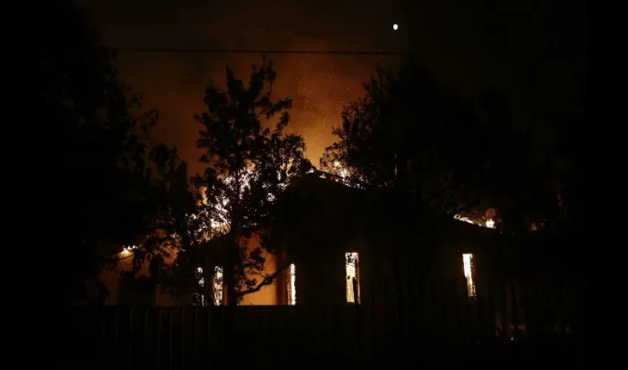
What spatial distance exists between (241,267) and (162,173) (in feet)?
10.4

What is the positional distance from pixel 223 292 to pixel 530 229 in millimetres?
9920

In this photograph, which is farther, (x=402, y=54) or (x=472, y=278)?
(x=472, y=278)

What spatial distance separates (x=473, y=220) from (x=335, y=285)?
6374mm

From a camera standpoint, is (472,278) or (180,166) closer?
(180,166)

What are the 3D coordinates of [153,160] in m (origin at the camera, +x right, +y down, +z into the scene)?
(-4.06, -0.62, 14.21)

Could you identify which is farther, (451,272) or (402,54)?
(451,272)

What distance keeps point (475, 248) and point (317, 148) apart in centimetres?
587

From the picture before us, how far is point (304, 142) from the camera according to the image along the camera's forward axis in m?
15.3

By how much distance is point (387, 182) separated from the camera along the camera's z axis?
50.4ft

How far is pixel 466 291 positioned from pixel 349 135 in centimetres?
732

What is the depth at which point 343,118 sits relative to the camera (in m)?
16.2

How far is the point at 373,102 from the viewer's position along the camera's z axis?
54.7 feet

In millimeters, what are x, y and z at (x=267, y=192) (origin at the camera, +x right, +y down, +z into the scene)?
(-1212, 184, 14773)

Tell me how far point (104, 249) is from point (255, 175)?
463cm

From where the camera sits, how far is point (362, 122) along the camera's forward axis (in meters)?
16.1

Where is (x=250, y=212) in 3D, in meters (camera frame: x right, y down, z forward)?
(-1.65, 0.70, 14.56)

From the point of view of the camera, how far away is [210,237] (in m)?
14.9

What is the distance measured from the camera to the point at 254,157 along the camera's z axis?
1496 cm

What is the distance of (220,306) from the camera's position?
962 centimetres

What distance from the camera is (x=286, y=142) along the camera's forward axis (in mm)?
15000
